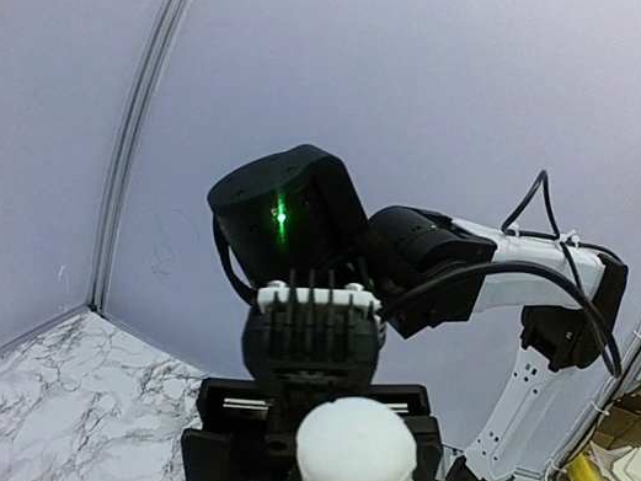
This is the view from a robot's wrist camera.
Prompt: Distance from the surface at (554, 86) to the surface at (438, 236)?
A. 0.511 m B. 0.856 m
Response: A. 0.511 m

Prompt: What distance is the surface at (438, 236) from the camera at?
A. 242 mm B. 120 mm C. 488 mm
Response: A. 242 mm

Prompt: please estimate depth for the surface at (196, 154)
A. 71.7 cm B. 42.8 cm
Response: A. 71.7 cm

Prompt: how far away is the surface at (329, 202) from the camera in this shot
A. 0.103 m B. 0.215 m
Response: B. 0.215 m

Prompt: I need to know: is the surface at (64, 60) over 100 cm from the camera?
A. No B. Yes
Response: A. No

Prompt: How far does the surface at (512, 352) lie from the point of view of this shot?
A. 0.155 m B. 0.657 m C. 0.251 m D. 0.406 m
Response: B. 0.657 m

